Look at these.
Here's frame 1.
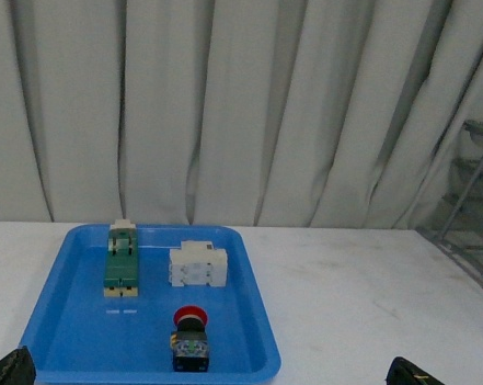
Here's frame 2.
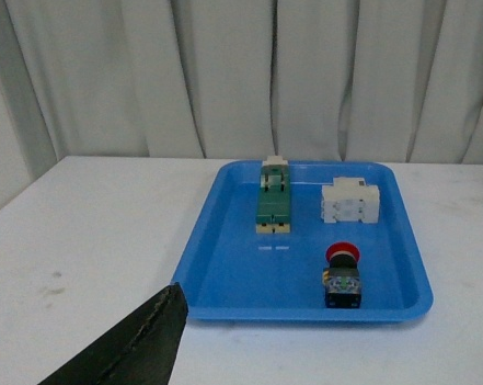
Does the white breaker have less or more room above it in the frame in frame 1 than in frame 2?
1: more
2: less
1
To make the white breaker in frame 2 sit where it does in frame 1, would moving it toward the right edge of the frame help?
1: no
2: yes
1
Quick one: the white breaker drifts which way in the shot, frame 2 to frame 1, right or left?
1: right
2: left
2
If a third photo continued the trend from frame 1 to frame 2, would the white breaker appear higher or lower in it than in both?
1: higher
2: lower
1
